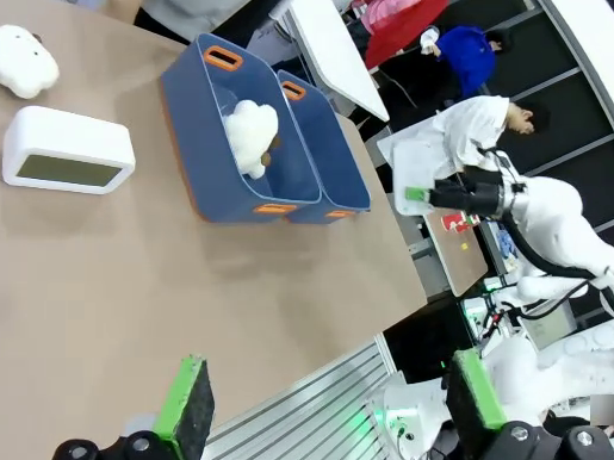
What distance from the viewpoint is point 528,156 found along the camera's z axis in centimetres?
412.5

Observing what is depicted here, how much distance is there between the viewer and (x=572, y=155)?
3.86 m

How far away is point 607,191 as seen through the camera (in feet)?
12.11

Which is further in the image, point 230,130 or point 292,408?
point 292,408

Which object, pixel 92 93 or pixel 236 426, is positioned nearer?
pixel 92 93

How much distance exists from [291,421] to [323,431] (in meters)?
0.10

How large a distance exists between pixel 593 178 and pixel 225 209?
4471mm

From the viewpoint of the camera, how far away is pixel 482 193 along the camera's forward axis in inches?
28.11

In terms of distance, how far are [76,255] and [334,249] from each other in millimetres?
538

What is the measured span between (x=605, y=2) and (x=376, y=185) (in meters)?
4.30

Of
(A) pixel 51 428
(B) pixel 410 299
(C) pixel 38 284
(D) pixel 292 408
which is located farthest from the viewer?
(B) pixel 410 299

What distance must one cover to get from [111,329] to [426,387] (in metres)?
0.83

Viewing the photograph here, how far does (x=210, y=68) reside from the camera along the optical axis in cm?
67.3

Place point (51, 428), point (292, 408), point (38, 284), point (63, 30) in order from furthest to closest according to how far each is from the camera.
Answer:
point (292, 408), point (63, 30), point (38, 284), point (51, 428)

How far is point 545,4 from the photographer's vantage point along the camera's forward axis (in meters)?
3.71

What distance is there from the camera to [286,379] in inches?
22.50

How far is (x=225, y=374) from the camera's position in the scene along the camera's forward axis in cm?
48.9

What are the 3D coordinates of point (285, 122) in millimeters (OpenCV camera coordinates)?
(-37, -181, 710)

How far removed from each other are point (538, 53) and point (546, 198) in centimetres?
425.2

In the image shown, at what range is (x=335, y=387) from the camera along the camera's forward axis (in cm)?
89.5

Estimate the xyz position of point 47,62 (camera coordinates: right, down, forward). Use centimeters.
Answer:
(-28.8, -18.6, 39.2)

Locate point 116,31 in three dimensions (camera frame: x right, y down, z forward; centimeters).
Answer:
(-28.8, -29.8, 56.0)

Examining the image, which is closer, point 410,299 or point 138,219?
point 138,219
